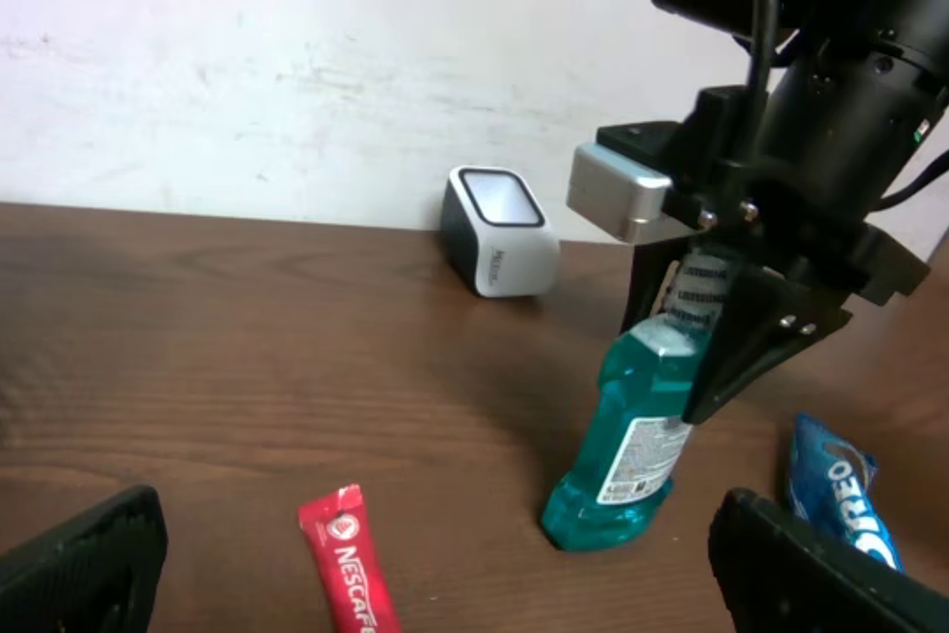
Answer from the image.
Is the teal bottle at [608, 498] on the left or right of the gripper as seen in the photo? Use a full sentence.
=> The side of the gripper that the teal bottle at [608, 498] is on is the right.
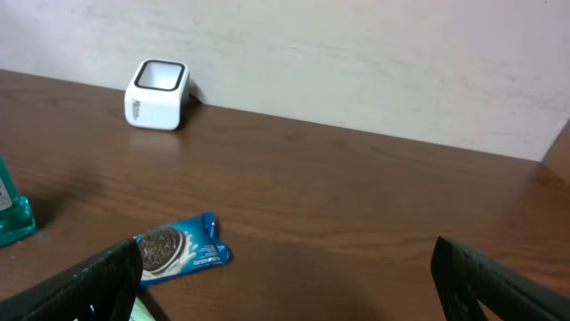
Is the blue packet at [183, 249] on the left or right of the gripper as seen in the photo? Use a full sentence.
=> The side of the gripper that the blue packet at [183, 249] is on is the left.
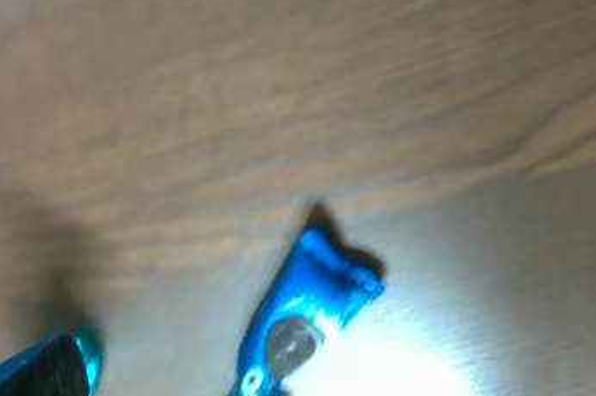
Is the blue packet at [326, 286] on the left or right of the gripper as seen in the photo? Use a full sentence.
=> The side of the gripper that the blue packet at [326, 286] is on is the left.
